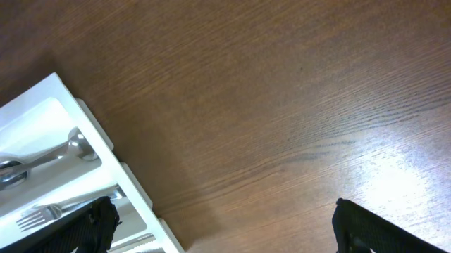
The left/right gap between the gripper fingers and the spoon at column 75, row 147 measures 21.2 centimeters left.
From the fingertips, the distance to the fork at column 49, row 213 comes to 37.4 centimeters.
The along-axis distance from the fingertips to the spoon at column 75, row 147 works out to 20.8 centimeters.
